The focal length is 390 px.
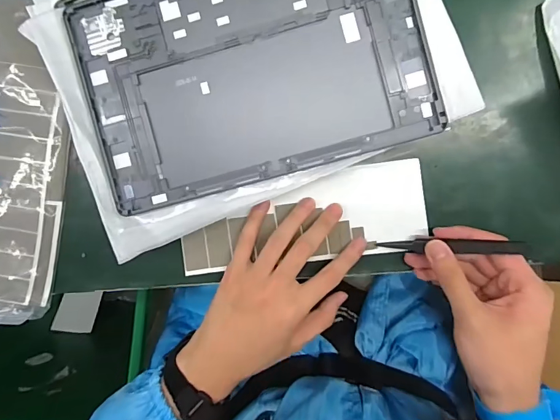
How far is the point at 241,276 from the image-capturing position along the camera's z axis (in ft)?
1.122

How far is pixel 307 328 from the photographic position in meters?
0.357

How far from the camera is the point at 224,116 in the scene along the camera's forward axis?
0.294 metres

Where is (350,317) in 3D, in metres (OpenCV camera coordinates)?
(0.083, 0.125, 0.496)

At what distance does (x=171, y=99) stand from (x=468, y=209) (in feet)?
0.886

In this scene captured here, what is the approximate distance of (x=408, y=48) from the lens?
0.919 feet

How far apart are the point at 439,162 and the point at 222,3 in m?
0.226

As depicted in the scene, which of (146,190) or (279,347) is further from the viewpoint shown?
(279,347)

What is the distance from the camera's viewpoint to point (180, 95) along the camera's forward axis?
0.953 feet

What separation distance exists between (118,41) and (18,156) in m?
0.151

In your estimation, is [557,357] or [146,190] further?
[557,357]

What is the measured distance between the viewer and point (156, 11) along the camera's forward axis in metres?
0.279

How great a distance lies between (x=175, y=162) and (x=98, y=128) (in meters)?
0.065

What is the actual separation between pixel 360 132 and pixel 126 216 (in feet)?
0.624

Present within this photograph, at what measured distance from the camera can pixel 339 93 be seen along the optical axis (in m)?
0.288

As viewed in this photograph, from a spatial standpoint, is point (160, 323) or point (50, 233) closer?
point (50, 233)

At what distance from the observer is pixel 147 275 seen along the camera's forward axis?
361 millimetres

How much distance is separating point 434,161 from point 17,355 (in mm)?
738

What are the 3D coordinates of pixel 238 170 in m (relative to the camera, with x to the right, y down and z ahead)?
(-0.033, -0.032, 0.299)

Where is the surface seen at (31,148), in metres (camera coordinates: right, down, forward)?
(-0.228, -0.058, 0.342)

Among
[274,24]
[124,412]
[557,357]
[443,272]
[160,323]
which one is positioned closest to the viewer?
[274,24]

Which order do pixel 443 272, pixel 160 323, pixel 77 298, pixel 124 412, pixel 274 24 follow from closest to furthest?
pixel 274 24 → pixel 443 272 → pixel 124 412 → pixel 160 323 → pixel 77 298

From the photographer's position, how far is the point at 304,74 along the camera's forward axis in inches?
11.28
